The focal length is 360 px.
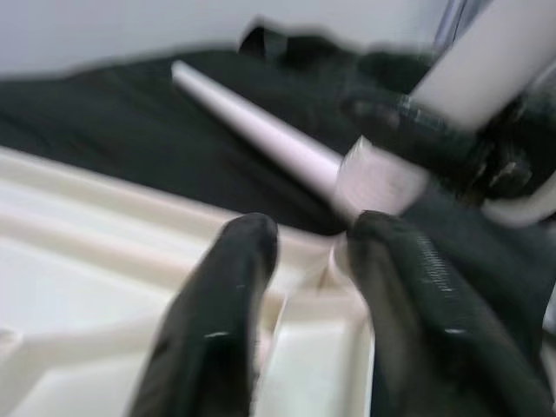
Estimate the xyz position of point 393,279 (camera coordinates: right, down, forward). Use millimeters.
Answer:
(21, 14, 67)

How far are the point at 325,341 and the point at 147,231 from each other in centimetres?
14.2

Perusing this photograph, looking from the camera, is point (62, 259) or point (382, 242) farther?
point (62, 259)

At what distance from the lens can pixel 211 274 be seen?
0.067m

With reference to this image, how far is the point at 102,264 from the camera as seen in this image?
22.7cm

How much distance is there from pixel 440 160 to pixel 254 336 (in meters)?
0.158

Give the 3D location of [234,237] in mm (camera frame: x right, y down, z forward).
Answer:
(-10, 7, 79)

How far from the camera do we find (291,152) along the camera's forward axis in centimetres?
33.0

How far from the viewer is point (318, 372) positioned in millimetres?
179

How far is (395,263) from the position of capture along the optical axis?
0.066 meters

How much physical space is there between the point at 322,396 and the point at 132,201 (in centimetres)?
18.1

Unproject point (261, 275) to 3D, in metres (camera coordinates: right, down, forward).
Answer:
(-0.004, 0.014, 0.072)

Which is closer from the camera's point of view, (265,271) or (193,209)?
(265,271)

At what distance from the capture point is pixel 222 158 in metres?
0.345

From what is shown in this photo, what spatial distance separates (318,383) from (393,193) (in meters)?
0.127

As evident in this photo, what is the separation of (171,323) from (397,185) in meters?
0.195

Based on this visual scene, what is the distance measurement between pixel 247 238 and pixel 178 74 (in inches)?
17.35

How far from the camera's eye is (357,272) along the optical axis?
0.087 m

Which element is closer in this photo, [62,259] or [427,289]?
[427,289]

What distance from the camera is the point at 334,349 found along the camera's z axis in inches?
7.41

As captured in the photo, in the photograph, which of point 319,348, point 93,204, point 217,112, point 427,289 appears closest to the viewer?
point 427,289

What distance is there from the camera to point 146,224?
253 mm

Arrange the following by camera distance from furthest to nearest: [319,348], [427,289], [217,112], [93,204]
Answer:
[217,112] → [93,204] → [319,348] → [427,289]
